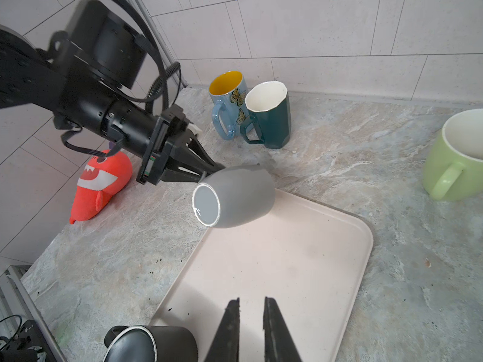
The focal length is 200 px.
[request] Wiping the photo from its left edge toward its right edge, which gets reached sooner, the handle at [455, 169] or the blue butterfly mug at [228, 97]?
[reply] the blue butterfly mug
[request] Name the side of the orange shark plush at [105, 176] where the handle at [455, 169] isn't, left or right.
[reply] left
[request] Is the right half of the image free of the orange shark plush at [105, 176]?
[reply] yes
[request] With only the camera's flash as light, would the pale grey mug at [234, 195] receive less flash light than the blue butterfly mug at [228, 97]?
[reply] no
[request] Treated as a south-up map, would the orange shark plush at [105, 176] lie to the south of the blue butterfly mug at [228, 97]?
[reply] no
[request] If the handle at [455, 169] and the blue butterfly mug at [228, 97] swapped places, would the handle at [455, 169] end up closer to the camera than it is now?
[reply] no
